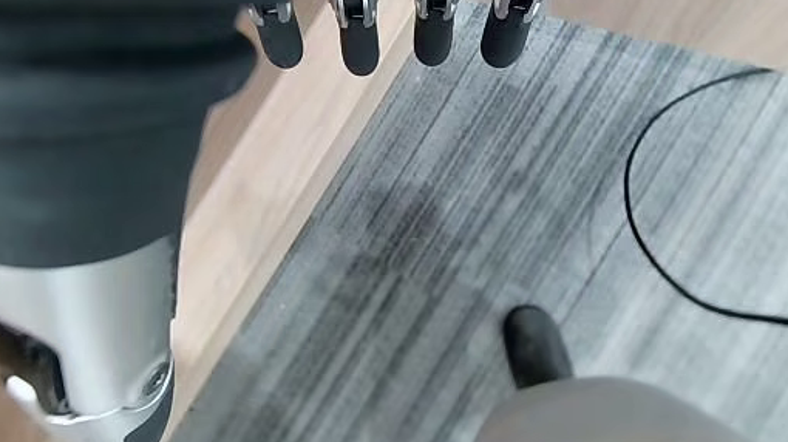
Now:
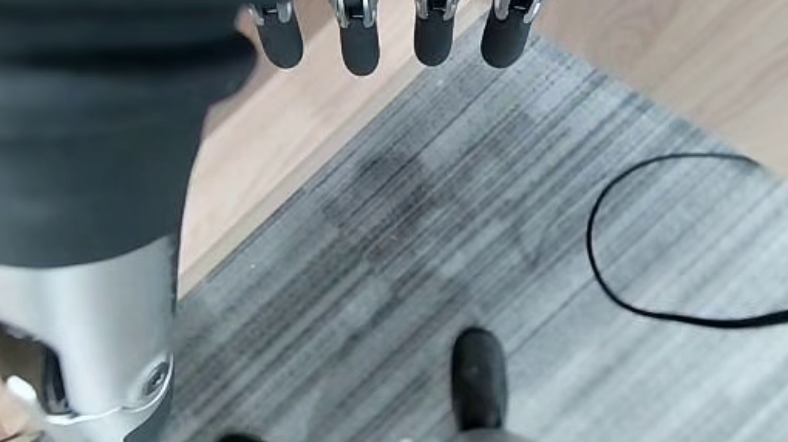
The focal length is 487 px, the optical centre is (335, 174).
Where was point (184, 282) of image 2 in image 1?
[219, 338]
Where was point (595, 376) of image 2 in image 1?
[655, 323]
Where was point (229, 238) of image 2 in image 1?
[252, 282]
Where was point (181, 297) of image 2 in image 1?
[220, 354]
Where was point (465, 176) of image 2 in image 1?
[468, 161]
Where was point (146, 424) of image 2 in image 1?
on the gripper
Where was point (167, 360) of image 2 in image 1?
on the gripper
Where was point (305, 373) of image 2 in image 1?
[362, 399]
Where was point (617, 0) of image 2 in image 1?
out of view
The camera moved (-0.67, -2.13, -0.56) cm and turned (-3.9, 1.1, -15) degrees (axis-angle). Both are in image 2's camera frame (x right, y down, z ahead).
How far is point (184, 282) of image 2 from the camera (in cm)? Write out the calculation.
In image 1: (219, 338)
Lens distortion: small
With the camera's turn undone = (219, 338) rotated by (3.9, -1.1, 15) degrees = (178, 267)
Parallax in y = 267 - 282 = -15 px
Pixels from centre = 267 - 174 = 93 px
Depth = (focal length * move down - pixels from centre * move ahead) / parallax = (487 * (-2.13) - 93 * (-0.56)) / (-15) = (-1037.31 - (-52.08)) / (-15) = -985.23 / (-15) = 65.7 cm
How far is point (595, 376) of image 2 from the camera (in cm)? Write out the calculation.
In image 1: (655, 323)
Lens distortion: small
With the camera's turn undone = (655, 323) rotated by (3.9, -1.1, 15) degrees = (591, 360)
Parallax in y = 360 - 376 = -16 px
Pixels from centre = 360 - 174 = 186 px
Depth = (focal length * move down - pixels from centre * move ahead) / parallax = (487 * (-2.13) - 186 * (-0.56)) / (-16) = (-1037.31 - (-104.16)) / (-16) = -933.15 / (-16) = 58.3 cm
